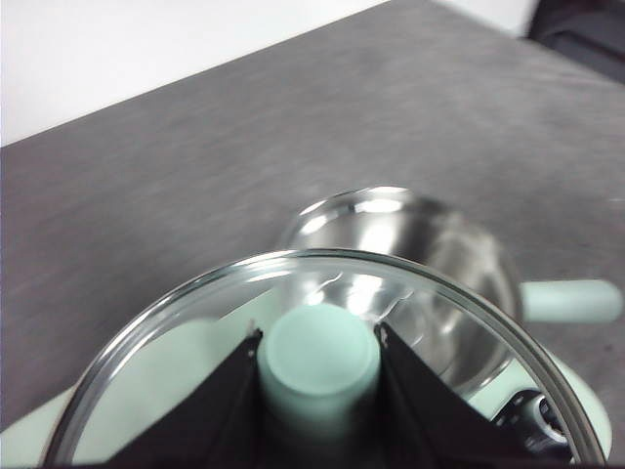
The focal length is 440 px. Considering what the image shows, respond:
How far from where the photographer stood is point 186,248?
45.2cm

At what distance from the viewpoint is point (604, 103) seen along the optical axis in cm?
68.4

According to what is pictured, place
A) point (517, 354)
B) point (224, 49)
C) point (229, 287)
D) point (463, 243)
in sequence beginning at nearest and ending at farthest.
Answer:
point (517, 354) < point (229, 287) < point (463, 243) < point (224, 49)

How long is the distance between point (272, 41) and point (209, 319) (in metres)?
0.633

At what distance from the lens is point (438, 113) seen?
0.634 meters

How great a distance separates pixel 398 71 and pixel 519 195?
0.921ft

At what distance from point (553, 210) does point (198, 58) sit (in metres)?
0.514

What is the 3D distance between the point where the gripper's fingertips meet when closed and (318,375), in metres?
0.020

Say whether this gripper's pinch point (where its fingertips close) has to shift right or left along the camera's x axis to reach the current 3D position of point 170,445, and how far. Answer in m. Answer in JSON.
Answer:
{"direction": "left", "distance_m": 0.025}

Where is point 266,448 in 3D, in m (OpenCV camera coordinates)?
(-0.013, 0.051, 0.107)

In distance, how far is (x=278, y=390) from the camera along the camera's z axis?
0.104 m

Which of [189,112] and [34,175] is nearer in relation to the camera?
[34,175]

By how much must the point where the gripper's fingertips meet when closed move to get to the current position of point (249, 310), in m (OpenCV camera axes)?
(-0.031, 0.002, 0.063)

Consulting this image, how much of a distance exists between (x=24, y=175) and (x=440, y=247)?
458 millimetres

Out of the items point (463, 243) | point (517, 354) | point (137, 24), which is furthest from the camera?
point (137, 24)

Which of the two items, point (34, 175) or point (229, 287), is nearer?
point (229, 287)

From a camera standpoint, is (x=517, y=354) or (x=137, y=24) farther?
(x=137, y=24)

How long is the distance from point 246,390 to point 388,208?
257 millimetres

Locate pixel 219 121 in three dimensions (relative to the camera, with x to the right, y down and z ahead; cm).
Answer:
(-13.2, -14.8, 58.2)

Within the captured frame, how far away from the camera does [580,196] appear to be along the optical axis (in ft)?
1.804

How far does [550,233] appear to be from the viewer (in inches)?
20.01

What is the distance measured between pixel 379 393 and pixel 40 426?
0.246 meters

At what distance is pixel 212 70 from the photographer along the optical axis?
653 millimetres

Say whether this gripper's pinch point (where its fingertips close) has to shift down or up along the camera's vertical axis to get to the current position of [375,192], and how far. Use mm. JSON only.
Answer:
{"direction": "up", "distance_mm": 61}

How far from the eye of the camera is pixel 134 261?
1.435 feet

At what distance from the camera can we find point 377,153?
0.570 metres

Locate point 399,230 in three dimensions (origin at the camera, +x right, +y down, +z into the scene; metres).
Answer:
(0.062, -0.004, 0.344)
